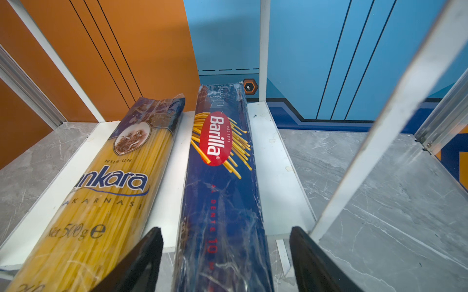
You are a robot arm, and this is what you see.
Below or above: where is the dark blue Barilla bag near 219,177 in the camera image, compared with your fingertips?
above
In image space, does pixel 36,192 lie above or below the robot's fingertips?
above
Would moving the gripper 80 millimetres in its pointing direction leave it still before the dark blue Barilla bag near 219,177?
no
